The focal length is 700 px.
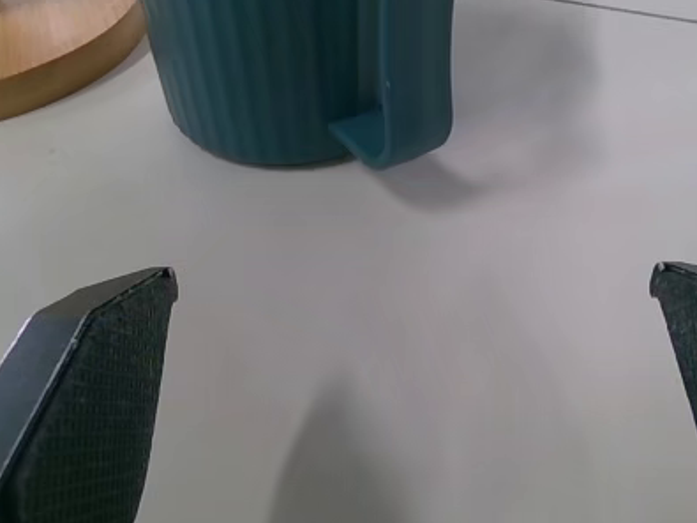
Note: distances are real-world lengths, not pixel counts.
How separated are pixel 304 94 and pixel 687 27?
153 mm

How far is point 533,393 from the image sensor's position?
137 millimetres

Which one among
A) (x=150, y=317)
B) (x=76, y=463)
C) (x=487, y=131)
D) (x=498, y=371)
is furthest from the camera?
(x=487, y=131)

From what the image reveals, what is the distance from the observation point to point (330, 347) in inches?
5.84

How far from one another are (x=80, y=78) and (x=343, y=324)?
14.2cm

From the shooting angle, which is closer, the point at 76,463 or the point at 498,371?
the point at 76,463

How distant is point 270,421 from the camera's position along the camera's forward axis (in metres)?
0.135

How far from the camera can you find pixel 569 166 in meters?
0.188

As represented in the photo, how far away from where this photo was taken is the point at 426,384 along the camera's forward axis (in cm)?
14.1

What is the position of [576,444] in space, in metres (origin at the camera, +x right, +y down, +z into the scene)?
(0.042, 0.034, 0.129)

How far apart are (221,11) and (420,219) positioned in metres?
0.070

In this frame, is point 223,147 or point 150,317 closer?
point 150,317

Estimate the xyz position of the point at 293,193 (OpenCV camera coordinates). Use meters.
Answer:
(-0.015, -0.019, 0.191)

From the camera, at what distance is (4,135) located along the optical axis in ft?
0.736

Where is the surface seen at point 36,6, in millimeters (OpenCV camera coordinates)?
(-114, -94, 253)

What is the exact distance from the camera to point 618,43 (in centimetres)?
23.3

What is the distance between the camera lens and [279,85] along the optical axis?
0.568ft

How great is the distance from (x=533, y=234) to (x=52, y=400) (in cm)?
13.1

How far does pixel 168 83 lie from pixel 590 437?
0.458 feet

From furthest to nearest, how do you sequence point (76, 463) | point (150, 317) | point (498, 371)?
point (498, 371) → point (150, 317) → point (76, 463)

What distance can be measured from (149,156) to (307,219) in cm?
6.0

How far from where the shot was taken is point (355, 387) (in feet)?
0.462

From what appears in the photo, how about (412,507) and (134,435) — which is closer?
(134,435)
